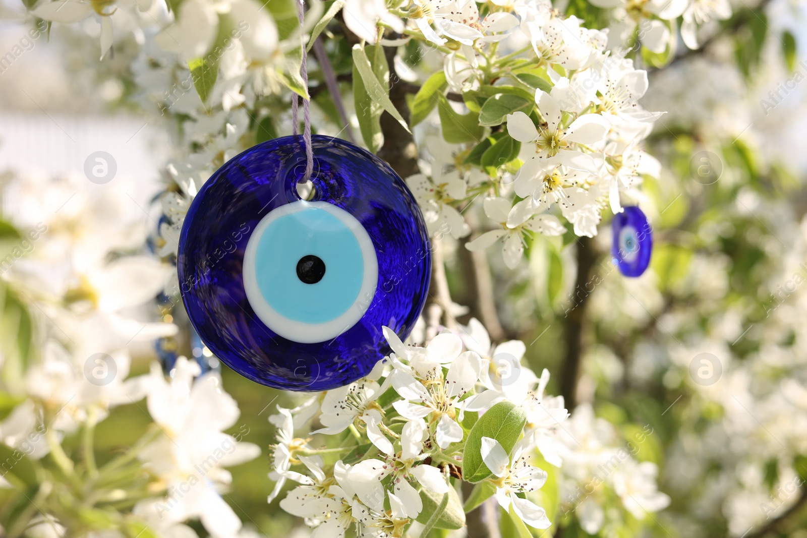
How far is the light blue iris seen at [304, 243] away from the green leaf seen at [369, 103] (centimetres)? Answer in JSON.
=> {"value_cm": 6.9}
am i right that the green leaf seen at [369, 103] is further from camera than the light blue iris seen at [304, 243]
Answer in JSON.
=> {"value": true}
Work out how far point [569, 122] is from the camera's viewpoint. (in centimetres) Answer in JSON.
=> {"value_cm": 28.0}
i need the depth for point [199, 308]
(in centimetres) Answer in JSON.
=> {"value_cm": 25.4}
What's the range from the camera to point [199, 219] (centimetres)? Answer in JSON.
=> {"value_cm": 25.3}
